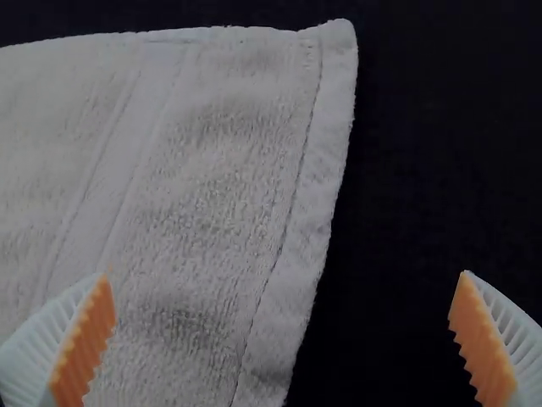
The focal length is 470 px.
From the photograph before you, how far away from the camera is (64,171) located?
17.2 centimetres

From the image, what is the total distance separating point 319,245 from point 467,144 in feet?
0.213

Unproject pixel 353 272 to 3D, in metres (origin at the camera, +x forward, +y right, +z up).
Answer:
(0.139, 0.023, -0.018)

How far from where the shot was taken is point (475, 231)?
138 millimetres

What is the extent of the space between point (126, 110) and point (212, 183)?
0.188 ft

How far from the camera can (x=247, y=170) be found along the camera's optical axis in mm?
159

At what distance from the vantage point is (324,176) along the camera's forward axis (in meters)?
0.153

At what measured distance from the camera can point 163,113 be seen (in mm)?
176

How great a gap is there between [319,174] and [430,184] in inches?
1.48

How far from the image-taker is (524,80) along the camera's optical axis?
0.162 metres

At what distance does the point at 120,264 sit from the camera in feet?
0.486

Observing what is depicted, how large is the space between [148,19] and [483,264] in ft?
0.622

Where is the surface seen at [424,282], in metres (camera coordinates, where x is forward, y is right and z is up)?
(0.134, 0.045, -0.021)

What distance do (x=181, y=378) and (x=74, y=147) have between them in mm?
106

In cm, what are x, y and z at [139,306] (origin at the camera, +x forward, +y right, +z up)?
(14.0, -4.4, -2.9)

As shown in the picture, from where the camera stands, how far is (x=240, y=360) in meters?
0.132

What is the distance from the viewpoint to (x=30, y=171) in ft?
0.572
